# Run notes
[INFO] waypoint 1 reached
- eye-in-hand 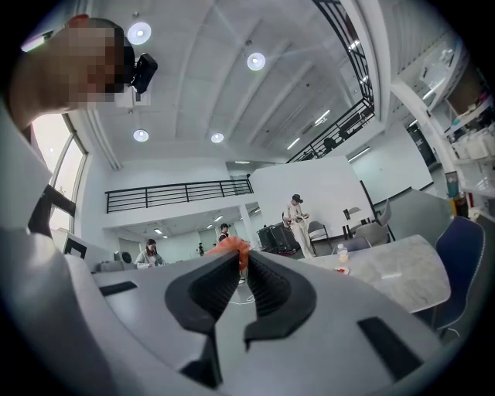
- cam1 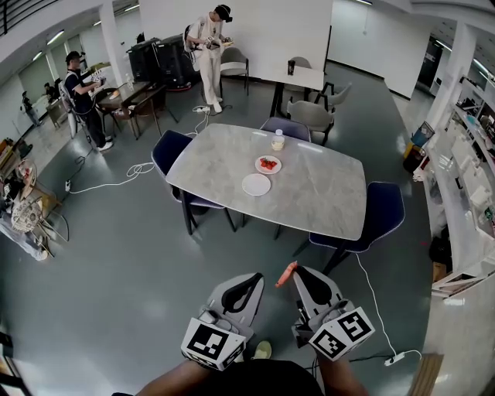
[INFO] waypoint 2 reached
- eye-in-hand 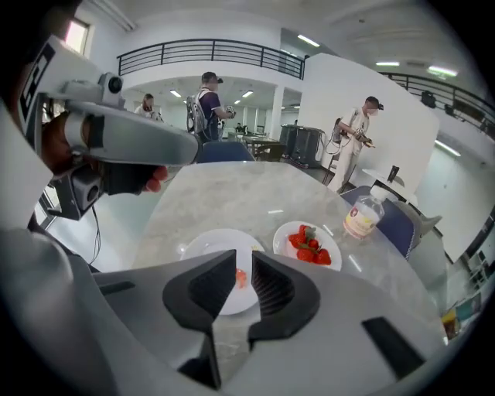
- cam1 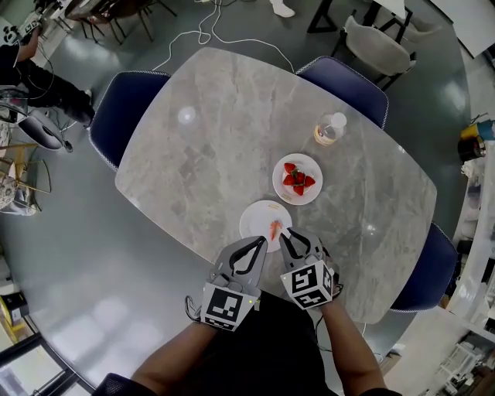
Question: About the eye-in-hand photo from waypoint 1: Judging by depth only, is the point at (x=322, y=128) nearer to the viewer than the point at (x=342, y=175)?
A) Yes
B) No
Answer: B

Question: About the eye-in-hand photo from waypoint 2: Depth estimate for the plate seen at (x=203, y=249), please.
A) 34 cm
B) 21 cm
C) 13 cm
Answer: B

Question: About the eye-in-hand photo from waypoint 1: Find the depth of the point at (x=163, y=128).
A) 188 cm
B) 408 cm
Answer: B

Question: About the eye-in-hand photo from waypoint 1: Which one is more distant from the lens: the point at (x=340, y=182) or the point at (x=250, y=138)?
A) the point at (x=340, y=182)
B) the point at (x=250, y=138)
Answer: B

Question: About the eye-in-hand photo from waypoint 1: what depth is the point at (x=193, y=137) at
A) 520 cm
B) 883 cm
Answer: A

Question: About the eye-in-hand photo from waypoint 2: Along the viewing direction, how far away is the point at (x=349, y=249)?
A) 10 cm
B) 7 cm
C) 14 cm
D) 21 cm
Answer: D

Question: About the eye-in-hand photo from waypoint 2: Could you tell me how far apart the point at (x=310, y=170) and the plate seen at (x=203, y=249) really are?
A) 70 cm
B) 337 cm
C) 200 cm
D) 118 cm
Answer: B

